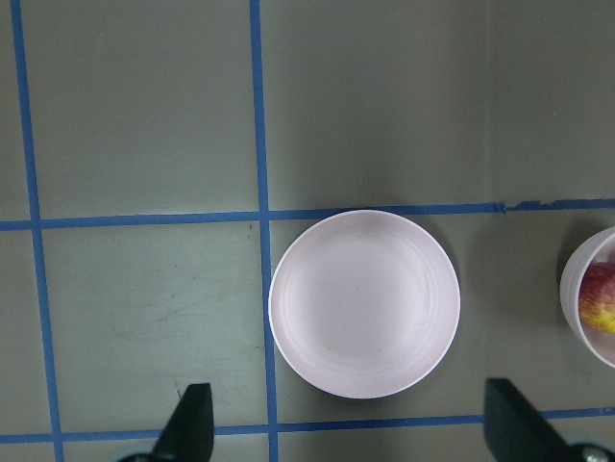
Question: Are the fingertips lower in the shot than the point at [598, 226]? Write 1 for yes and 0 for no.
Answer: 1

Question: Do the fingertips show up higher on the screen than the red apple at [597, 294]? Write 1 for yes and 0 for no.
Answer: 0

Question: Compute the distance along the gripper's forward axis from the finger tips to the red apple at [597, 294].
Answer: 26.8 cm

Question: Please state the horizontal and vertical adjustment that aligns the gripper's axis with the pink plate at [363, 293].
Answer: right 4.5 cm; down 4.2 cm

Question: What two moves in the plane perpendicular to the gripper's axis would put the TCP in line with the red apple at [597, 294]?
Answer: right 26.6 cm; down 3.1 cm

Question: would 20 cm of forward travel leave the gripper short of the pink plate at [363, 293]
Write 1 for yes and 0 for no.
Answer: 1

